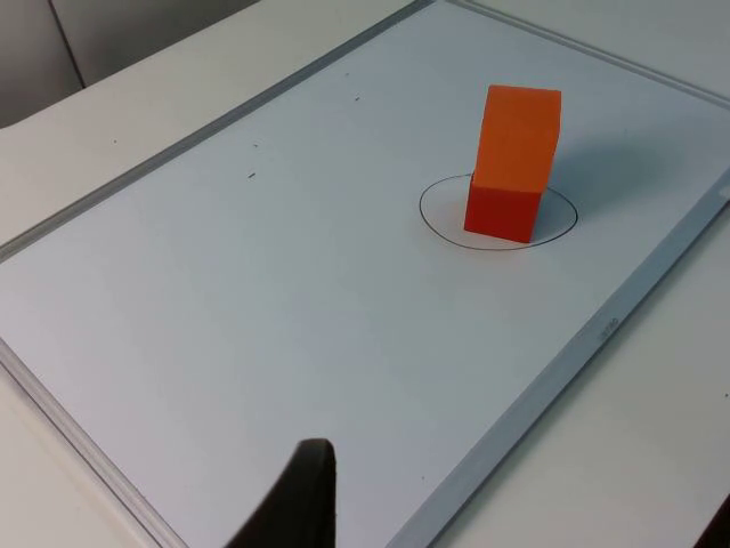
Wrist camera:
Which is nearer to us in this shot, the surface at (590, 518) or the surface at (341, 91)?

the surface at (590, 518)

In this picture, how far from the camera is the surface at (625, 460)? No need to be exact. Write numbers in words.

forty-two centimetres

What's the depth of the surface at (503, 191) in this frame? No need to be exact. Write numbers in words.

fifty centimetres

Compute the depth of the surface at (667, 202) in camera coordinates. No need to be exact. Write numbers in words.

fifty-five centimetres

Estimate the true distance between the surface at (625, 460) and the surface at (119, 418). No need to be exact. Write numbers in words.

thirty-one centimetres

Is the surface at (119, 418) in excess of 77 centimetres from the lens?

no

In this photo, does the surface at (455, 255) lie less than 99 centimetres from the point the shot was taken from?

yes

